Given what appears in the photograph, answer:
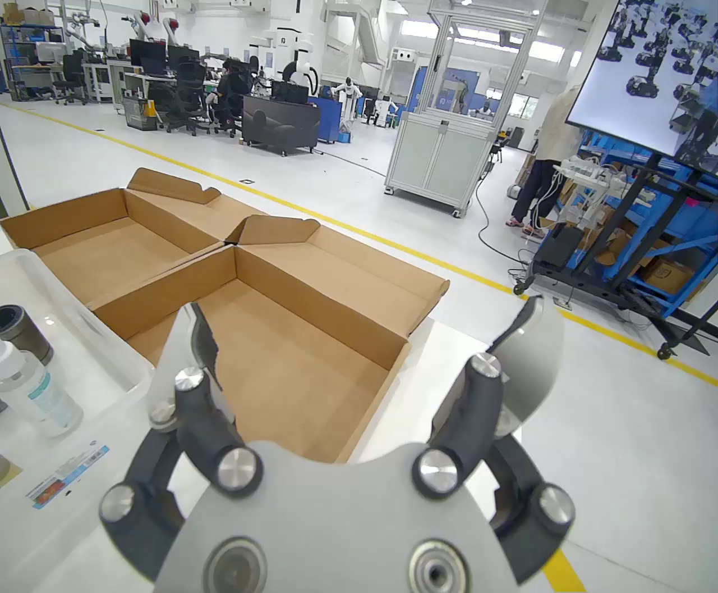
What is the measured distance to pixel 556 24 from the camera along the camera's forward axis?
433.8 cm

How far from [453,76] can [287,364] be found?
3.268m

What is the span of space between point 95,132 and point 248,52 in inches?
83.43

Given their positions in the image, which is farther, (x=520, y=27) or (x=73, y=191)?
(x=520, y=27)

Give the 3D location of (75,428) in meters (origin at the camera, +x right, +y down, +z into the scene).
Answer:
(-0.294, 0.149, 0.267)

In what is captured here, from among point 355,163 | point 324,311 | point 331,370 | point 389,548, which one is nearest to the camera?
point 389,548

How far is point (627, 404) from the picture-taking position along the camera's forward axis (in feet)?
3.932

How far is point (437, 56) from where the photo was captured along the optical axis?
2308 mm

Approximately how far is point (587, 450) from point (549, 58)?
688.2cm

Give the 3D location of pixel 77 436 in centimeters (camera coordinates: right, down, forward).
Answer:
(-20.5, 11.1, 18.7)

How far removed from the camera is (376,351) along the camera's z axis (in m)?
0.389

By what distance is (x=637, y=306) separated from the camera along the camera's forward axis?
66.31 inches

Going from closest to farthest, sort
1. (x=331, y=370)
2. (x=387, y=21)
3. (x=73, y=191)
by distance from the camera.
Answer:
(x=331, y=370) < (x=73, y=191) < (x=387, y=21)

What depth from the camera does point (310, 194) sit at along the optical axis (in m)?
2.580

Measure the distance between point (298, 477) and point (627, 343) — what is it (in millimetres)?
2436

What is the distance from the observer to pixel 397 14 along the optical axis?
560.3 centimetres

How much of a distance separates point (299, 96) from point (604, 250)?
3795 millimetres

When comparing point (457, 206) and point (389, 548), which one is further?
point (457, 206)

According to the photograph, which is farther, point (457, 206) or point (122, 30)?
point (122, 30)

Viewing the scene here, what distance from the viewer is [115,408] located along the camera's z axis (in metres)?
0.204

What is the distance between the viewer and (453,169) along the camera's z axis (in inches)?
105.47

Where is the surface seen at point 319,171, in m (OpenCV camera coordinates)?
(-0.381, -1.442, 3.271)

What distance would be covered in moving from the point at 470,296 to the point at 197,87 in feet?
14.286
